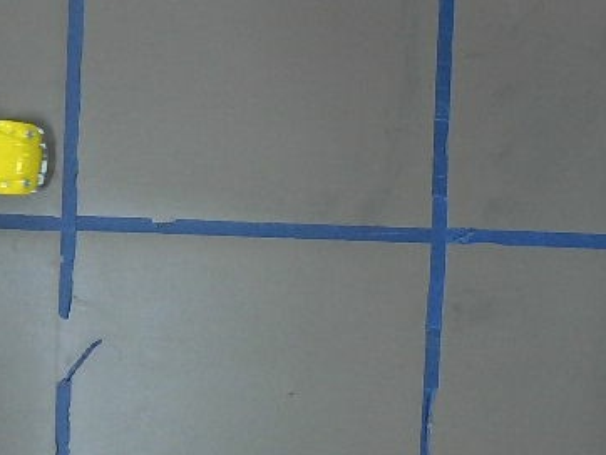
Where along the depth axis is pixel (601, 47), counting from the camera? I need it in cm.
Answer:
49.6
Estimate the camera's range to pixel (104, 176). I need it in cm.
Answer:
52.3
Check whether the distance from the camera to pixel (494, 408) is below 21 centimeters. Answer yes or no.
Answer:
No
